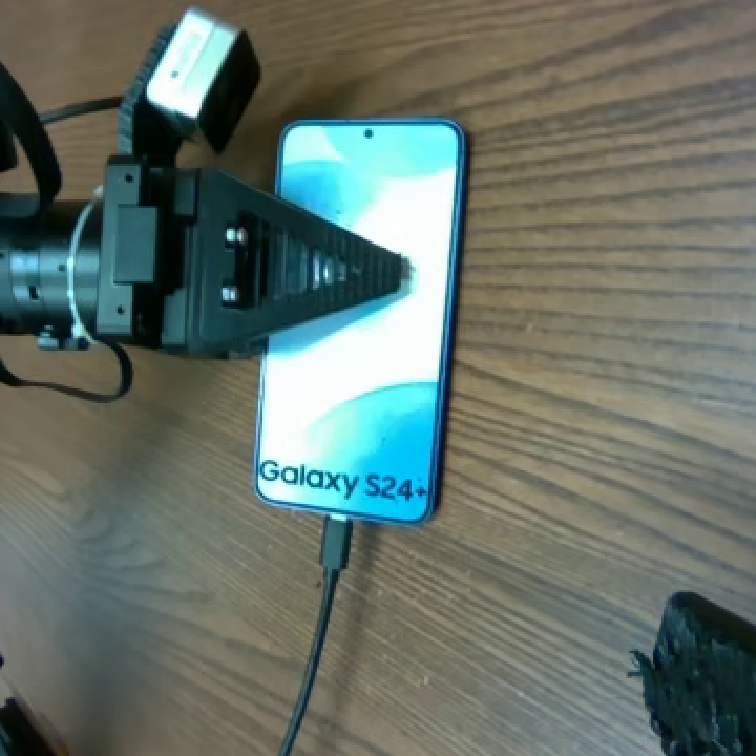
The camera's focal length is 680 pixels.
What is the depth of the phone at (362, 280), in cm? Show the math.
Real span ≈ 16.2 cm
Edges: (344, 513), (376, 120)
Span in pixels = √((376 - 344)² + (513 - 120)²) = 394 px
Depth = focal length · real span / span in pixels = 680 · 16.2 / 394 = 28.0 cm
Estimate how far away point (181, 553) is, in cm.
39.7
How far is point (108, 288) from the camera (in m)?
0.232
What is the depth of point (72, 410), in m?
0.499
